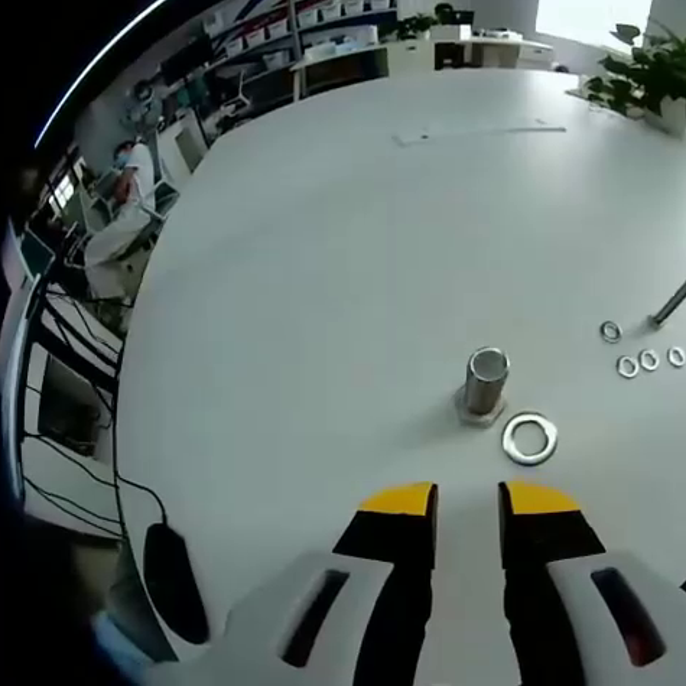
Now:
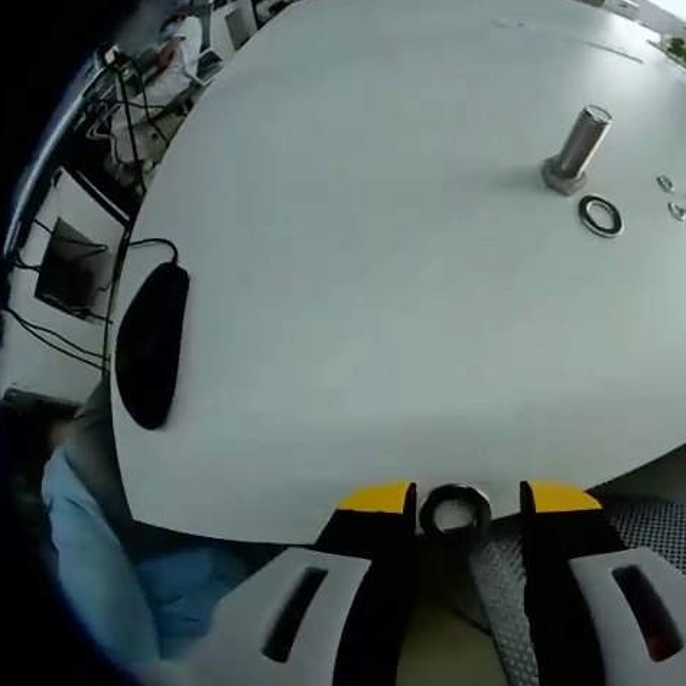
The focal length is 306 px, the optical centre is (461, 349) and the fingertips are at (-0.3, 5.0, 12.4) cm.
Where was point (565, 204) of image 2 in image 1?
[485, 439]
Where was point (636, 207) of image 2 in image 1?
[576, 389]
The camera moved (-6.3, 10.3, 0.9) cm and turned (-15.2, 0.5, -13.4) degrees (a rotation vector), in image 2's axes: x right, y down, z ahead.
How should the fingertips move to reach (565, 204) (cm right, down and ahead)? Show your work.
In image 1: (485, 439)
Lens distortion: too large to triangulate
Depth by eye ≈ 17.7 cm
Right of the camera ≈ 6.8 cm
Down from the camera ≈ -9.6 cm
Offset = (right, down, depth) - fingertips = (6.8, -9.6, 17.7) - (-0.3, 5.0, 12.4) = (7.1, -14.6, 5.3) cm
Between the fingers? no
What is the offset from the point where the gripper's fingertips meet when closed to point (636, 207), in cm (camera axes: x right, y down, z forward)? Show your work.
In image 1: (576, 389)
Lens distortion: too large to triangulate
Depth by eye ≈ 18.6 cm
Right of the camera ≈ 13.2 cm
Down from the camera ≈ -10.8 cm
Offset = (right, down, depth) - fingertips = (13.2, -10.8, 18.6) - (-0.3, 5.0, 12.4) = (13.5, -15.8, 6.2) cm
Between the fingers? no
